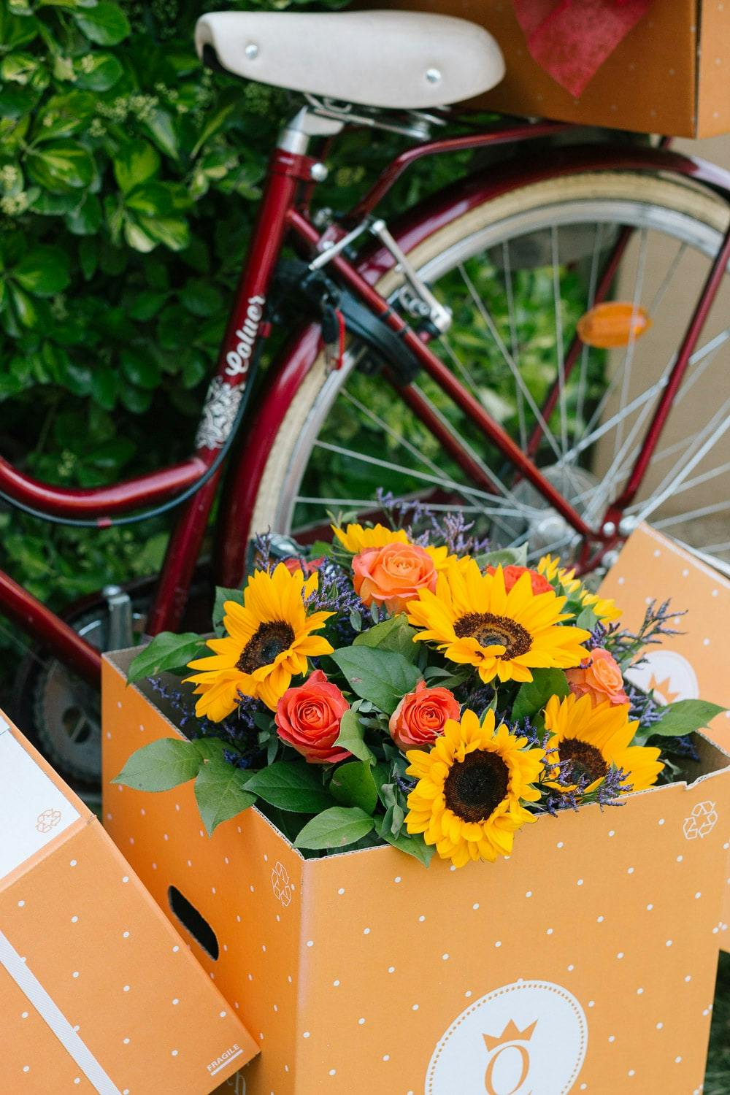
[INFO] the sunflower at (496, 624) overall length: 0.1 m
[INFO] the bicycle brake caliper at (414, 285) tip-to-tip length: 0.1 m
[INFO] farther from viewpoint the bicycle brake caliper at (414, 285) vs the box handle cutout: the bicycle brake caliper
